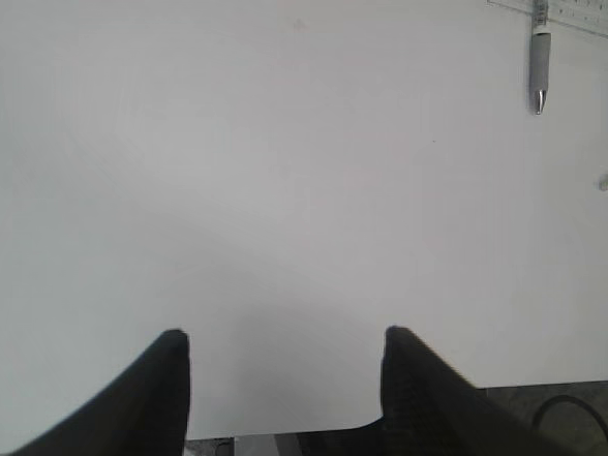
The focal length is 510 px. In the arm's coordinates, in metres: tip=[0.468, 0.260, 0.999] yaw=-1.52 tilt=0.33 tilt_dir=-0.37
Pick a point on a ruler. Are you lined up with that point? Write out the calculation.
Ruler: pixel (581, 16)
Spot straight below the gripper: (236, 253)
Offset right in the image: about 0.248 m
Offset up in the image: about 0.171 m
Image right, in the arm's axes = (cos(yaw), sin(yaw)) = (cos(-1.52), sin(-1.52)) = (0.051, -0.999)
Image up, in the arm's axes = (-sin(yaw), cos(yaw)) = (0.999, 0.051)
Move = offset right * image right + offset up * image up = 0.248 * (0.051, -0.999) + 0.171 * (0.999, 0.051) = (0.183, -0.239) m
Target = tip + move = (0.468, 0.260) + (0.183, -0.239) = (0.651, 0.021) m
Distance to move = sqrt(0.183^2 + (-0.239)^2) = 0.301 m
Lined up (within 0.02 m)? 0.301 >= 0.02, so no
